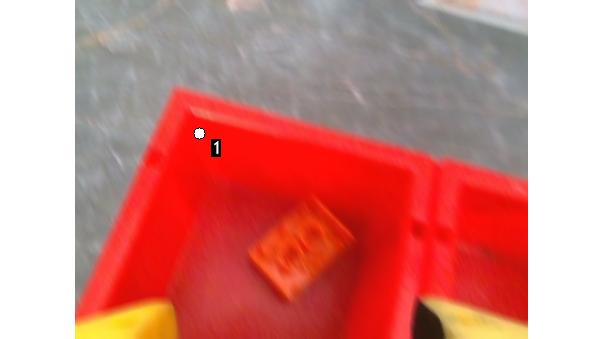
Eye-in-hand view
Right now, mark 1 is 10.9 cm from the gripper tips.
